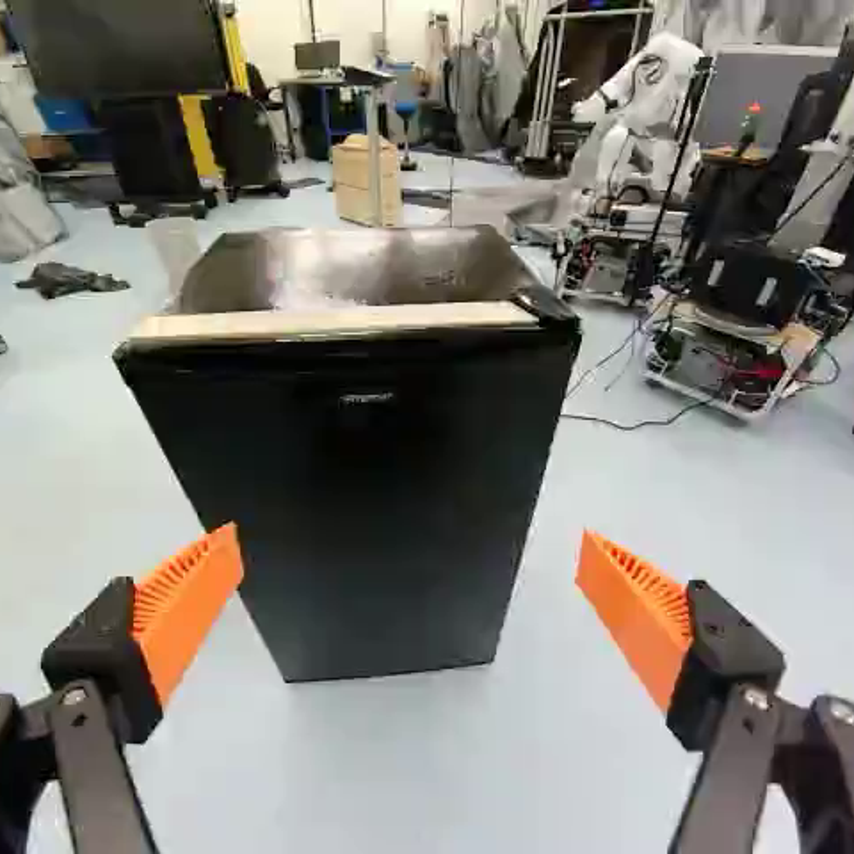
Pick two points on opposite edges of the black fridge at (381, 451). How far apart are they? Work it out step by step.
True size ≈ 46.9 cm
Edges: (167, 459), (550, 446)
Size in pixels = √((550 − 167)² + (459 − 446)²) = 383 px
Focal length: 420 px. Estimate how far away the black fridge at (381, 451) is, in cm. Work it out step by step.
Distance = focal length × true size ÷ size in pixels = 420 × 46.9 ÷ 383 = 51.4 cm
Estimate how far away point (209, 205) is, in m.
4.248
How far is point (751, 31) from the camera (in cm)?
242.2
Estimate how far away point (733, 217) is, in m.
2.315
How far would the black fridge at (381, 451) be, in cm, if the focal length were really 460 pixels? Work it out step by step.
Distance = focal length × true size ÷ size in pixels = 460 × 46.9 ÷ 383 = 56.3 cm
